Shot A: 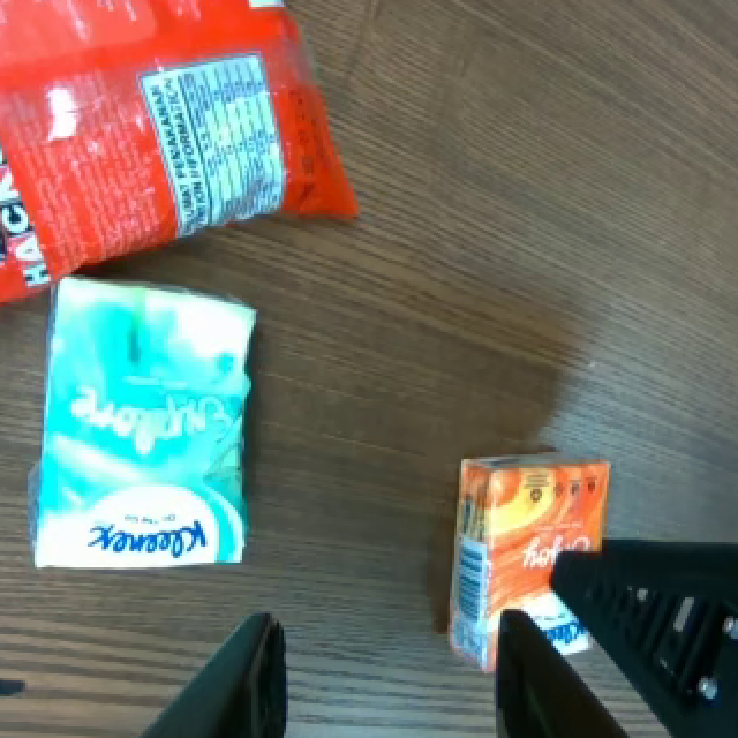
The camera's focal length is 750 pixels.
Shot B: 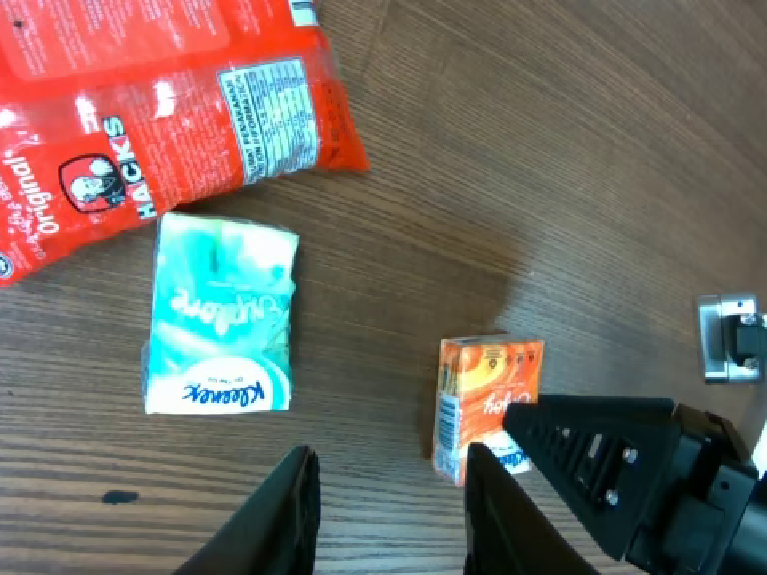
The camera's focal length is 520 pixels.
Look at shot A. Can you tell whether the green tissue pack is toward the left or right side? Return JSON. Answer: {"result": "left"}
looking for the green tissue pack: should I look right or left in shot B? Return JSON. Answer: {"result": "left"}
